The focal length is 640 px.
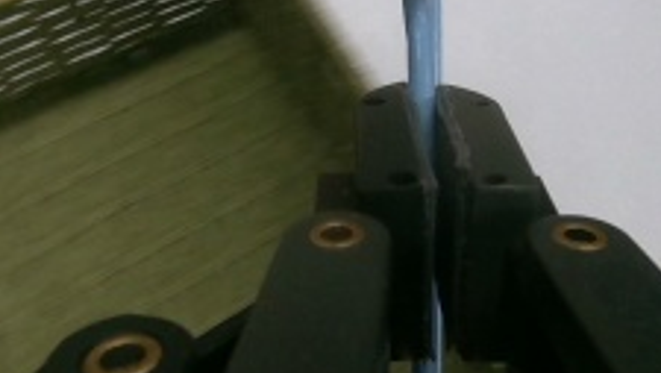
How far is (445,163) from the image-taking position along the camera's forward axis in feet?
0.316

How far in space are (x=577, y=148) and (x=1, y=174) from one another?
1.027 ft

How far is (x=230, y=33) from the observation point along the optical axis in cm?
37.2

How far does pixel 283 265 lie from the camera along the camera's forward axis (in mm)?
73

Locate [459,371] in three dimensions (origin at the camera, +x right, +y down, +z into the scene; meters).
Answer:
(0.065, 0.092, 0.311)

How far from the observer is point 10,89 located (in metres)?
0.344

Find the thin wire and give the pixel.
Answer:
(418,69)

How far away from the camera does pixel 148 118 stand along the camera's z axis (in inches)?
13.87

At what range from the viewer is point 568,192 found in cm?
35.5

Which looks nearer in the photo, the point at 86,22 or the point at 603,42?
the point at 86,22

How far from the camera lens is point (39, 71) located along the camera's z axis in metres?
0.343

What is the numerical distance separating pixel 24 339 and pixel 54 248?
0.045 m

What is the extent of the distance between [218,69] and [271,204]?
85mm

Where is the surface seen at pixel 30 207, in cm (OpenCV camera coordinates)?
(-14.8, 1.1, 33.1)

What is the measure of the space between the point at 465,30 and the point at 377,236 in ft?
1.112

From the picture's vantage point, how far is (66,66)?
13.73 inches

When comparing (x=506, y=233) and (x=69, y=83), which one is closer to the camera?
(x=506, y=233)

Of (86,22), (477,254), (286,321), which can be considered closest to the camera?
(286,321)
